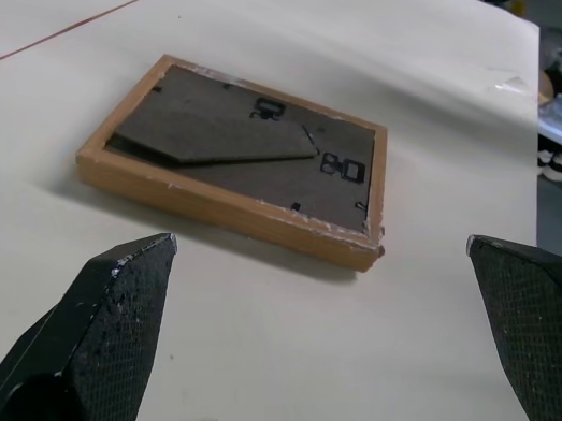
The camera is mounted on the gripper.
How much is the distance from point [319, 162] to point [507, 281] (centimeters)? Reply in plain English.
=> That's roughly 18 cm.
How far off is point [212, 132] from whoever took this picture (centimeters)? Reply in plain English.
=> The camera is 24 cm from point [212, 132].
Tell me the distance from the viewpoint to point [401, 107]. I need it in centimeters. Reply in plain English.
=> About 37 cm.
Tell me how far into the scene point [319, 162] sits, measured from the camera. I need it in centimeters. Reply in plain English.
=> About 25 cm.
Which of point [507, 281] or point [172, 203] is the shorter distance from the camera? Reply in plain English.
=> Point [507, 281] sits closer.
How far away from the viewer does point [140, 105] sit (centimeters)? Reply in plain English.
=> Roughly 24 cm.
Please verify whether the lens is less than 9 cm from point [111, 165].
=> No.
